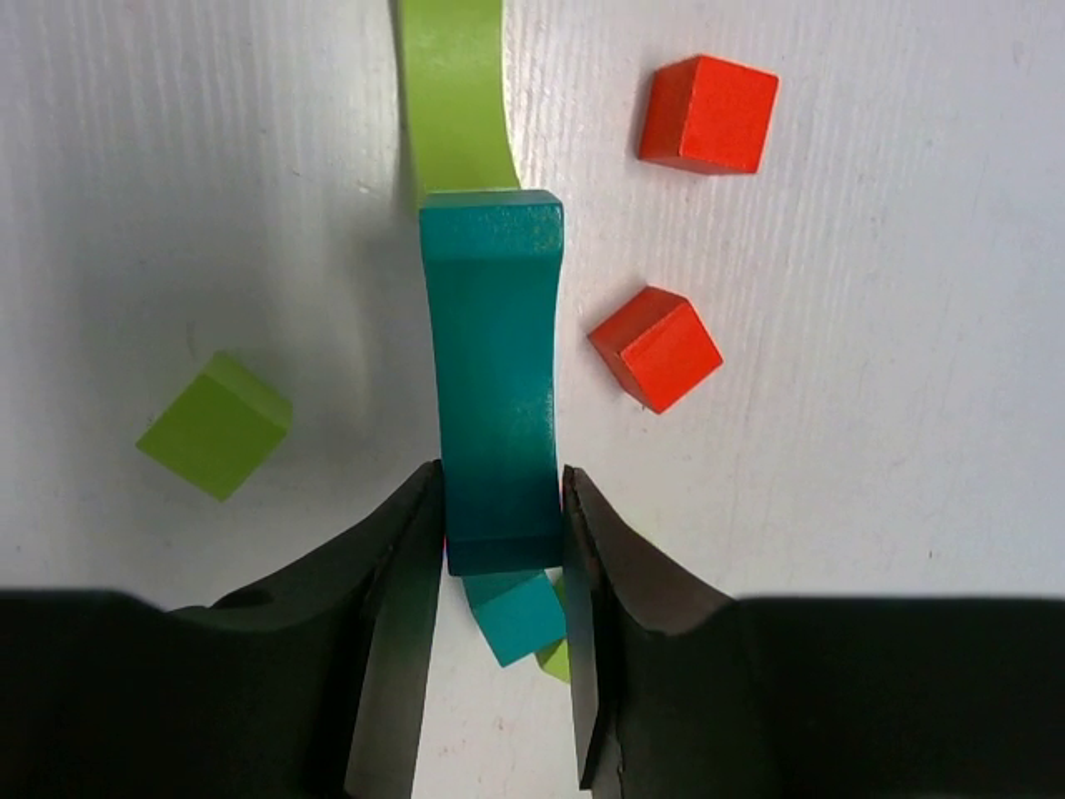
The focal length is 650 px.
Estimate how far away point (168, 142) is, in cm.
15.7
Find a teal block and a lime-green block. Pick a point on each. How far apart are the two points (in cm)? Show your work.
Teal block: pixel (490, 242), depth ≈ 11.7 cm
Lime-green block: pixel (227, 420), depth ≈ 15.7 cm
Difference in the image plane ≈ 7.4 cm
Depth difference = 15.7 − 11.7 = 4.0 cm
Straight-line distance = √(difference in the image plane² + depth difference²) = √(7.4² + 4.0²) = 8.4 cm
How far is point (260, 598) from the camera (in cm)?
7.5
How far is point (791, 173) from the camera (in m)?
0.204
